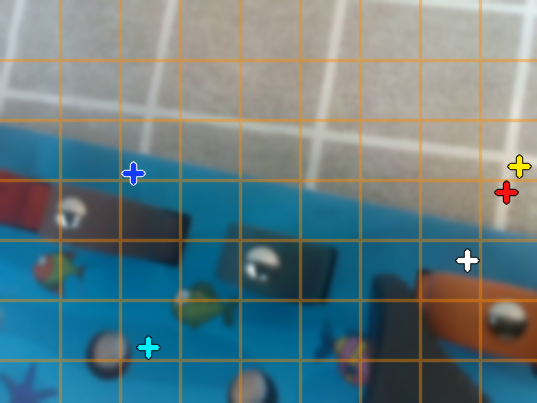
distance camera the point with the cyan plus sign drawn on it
5.5 inches
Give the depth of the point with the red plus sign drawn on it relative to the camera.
5.5 inches
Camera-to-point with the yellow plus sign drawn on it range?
5.5 inches
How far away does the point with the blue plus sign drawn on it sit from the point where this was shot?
5.7 inches
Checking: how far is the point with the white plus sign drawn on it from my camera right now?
5.2 inches
